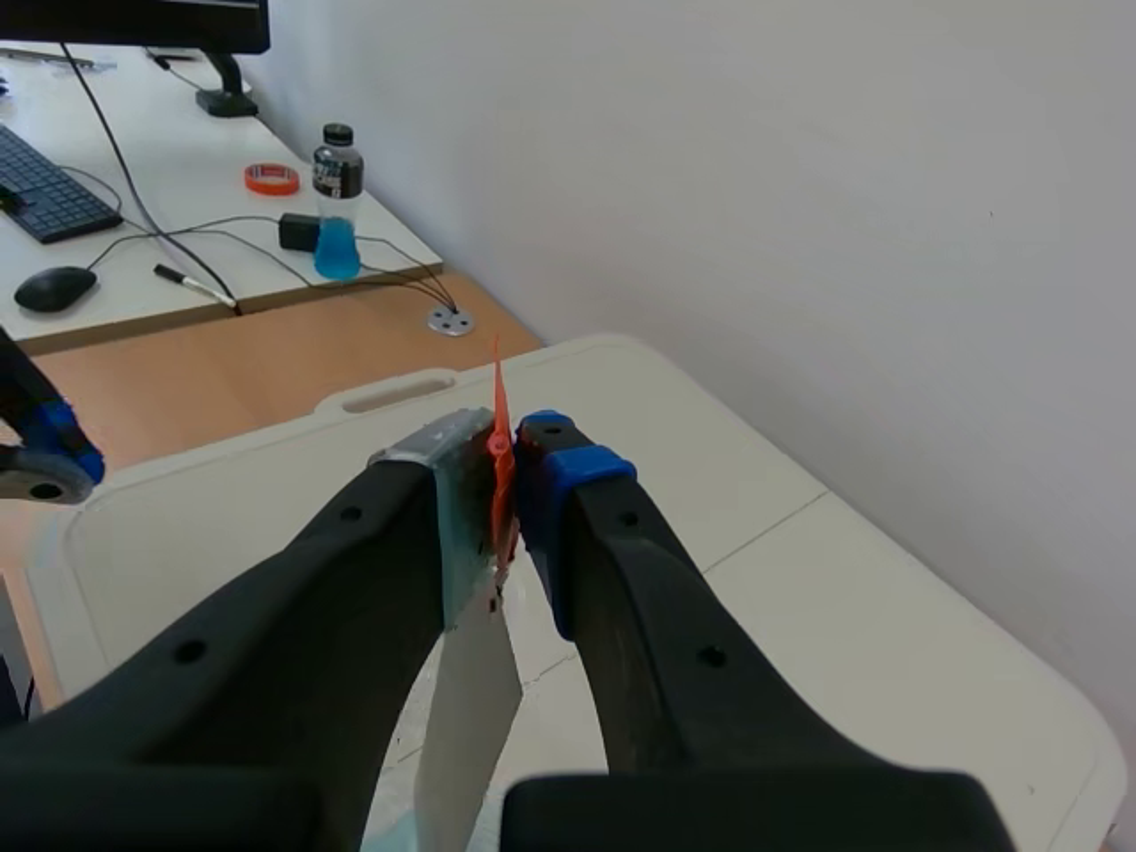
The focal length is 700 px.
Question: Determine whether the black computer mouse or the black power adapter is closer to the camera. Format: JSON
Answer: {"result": "black computer mouse"}

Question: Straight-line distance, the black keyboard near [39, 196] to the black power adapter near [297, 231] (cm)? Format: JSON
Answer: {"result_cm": 38.0}

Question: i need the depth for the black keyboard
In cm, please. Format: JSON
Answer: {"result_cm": 103.9}

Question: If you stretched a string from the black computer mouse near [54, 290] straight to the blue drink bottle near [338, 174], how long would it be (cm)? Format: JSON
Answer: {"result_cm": 39.0}

